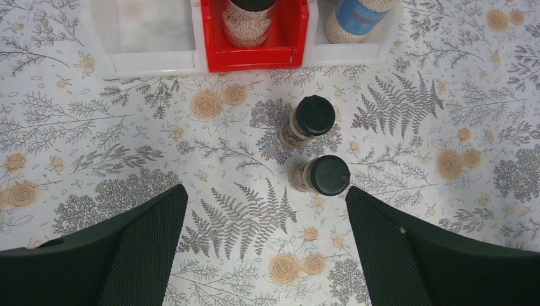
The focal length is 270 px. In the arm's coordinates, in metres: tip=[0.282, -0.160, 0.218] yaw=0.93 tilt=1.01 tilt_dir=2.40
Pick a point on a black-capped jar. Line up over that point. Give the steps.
Black-capped jar: at (310, 122)
Where the gripper would land: (243, 190)
Gap right in the image ~ 0.058 m
Gap up in the image ~ 0.067 m
Image right, in the arm's axes = (cos(yaw), sin(yaw)) = (cos(0.93), sin(0.93)) = (0.598, 0.802)
Image up, in the arm's axes = (-sin(yaw), cos(yaw)) = (-0.802, 0.598)
Move = gap right * image right + gap up * image up = 0.058 * (0.598, 0.802) + 0.067 * (-0.802, 0.598) = (-0.019, 0.087) m
Goal = tip + move = (0.282, -0.160) + (-0.019, 0.087) = (0.263, -0.073) m
Distance to move = sqrt((-0.019)**2 + 0.087**2) = 0.089 m
Already lined up (within 0.02 m)? 0.089 >= 0.02, so no
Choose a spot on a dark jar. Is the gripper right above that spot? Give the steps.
Dark jar: at (319, 176)
Where the gripper would land: (243, 190)
Gap right in the image ~ 0.067 m
Gap up in the image ~ 0.014 m
Image right, in the arm's axes = (cos(yaw), sin(yaw)) = (cos(0.93), sin(0.93)) = (0.598, 0.802)
Image up, in the arm's axes = (-sin(yaw), cos(yaw)) = (-0.802, 0.598)
Move = gap right * image right + gap up * image up = 0.067 * (0.598, 0.802) + 0.014 * (-0.802, 0.598) = (0.029, 0.062) m
Goal = tip + move = (0.282, -0.160) + (0.029, 0.062) = (0.311, -0.098) m
Distance to move = sqrt(0.029**2 + 0.062**2) = 0.068 m
Lined up (within 0.02 m)? 0.068 >= 0.02, so no
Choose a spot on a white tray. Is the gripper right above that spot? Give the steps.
White tray: at (145, 32)
Where the gripper would land: (243, 190)
Gap right in the image ~ -0.134 m
Gap up in the image ~ 0.207 m
Image right, in the arm's axes = (cos(yaw), sin(yaw)) = (cos(0.93), sin(0.93)) = (0.598, 0.802)
Image up, in the arm's axes = (-sin(yaw), cos(yaw)) = (-0.802, 0.598)
Move = gap right * image right + gap up * image up = -0.134 * (0.598, 0.802) + 0.207 * (-0.802, 0.598) = (-0.246, 0.016) m
Goal = tip + move = (0.282, -0.160) + (-0.246, 0.016) = (0.036, -0.144) m
Distance to move = sqrt((-0.246)**2 + 0.016**2) = 0.247 m
Lined up (within 0.02 m)? 0.247 >= 0.02, so no
